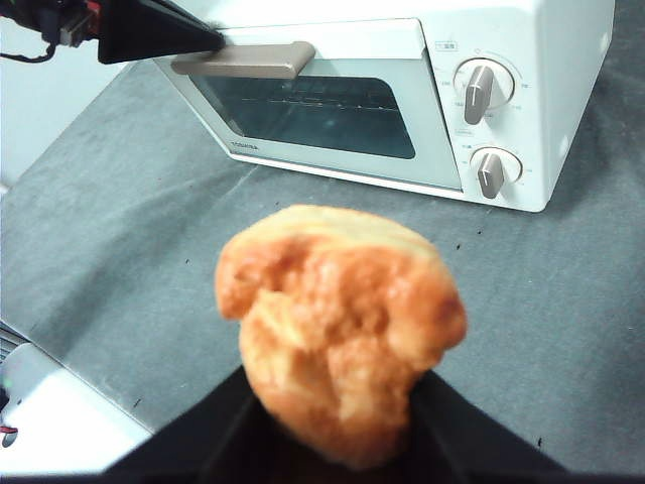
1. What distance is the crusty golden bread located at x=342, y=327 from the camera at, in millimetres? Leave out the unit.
79
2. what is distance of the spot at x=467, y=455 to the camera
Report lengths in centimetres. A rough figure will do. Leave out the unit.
7
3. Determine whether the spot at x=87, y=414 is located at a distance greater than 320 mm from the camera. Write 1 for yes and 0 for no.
1
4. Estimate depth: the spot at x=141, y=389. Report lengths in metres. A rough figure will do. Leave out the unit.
0.44
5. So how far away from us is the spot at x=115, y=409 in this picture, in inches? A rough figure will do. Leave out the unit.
17
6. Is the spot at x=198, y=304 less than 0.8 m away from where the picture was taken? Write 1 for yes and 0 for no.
1
